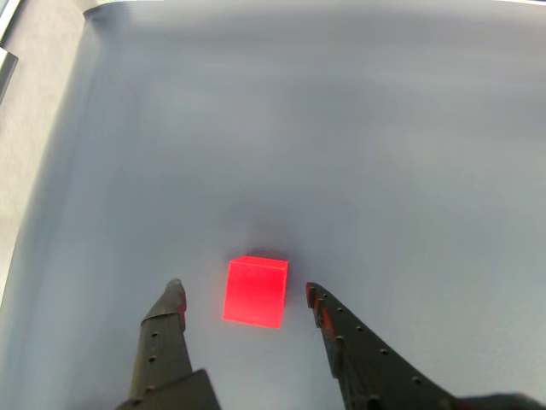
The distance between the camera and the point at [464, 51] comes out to sixteen centimetres.
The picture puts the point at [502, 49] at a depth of sixteen centimetres.
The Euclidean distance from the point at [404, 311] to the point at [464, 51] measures twenty-one centimetres.
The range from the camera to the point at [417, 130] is sixteen centimetres.
